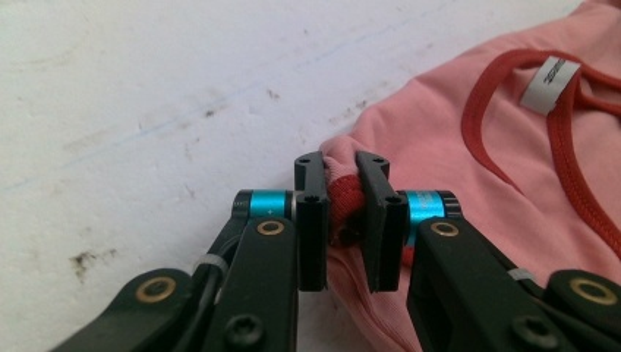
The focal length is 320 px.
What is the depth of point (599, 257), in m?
0.119
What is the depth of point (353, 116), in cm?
15.9
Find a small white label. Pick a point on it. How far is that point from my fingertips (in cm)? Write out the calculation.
Where the fingertips would meet: pixel (339, 193), depth: about 11.2 cm
Small white label: pixel (555, 74), depth: about 15.9 cm
Ahead = object depth - fingertip depth = 15.9 - 11.2 = 4.7 cm
Right of the fingertips: about 11.4 cm
Down from the fingertips: about -5.8 cm
Total distance = sqrt(ahead^2 + right^2 + down^2) = sqrt(4.7^2 + 11.4^2 + (-5.8)^2) = 13.6 cm
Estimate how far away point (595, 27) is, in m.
0.198
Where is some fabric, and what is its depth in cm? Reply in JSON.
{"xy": [526, 165], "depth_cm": 14.9}
